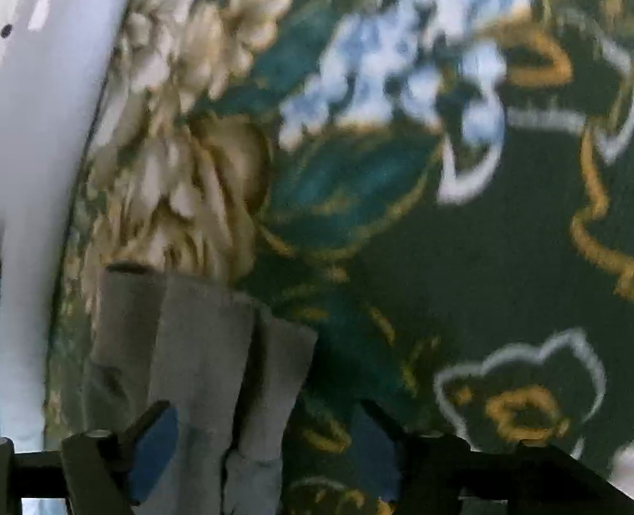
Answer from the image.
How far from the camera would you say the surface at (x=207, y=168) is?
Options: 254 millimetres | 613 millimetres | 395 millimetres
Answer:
254 millimetres
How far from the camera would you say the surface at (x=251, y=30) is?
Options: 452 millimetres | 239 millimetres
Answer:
239 millimetres
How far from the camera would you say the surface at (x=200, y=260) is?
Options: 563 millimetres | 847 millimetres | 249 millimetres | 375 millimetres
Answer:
249 millimetres
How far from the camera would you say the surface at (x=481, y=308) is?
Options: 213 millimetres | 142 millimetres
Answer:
142 millimetres
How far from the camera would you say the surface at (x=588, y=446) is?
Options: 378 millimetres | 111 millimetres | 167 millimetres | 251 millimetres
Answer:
111 millimetres
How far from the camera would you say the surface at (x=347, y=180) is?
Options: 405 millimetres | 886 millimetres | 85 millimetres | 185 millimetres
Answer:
185 millimetres
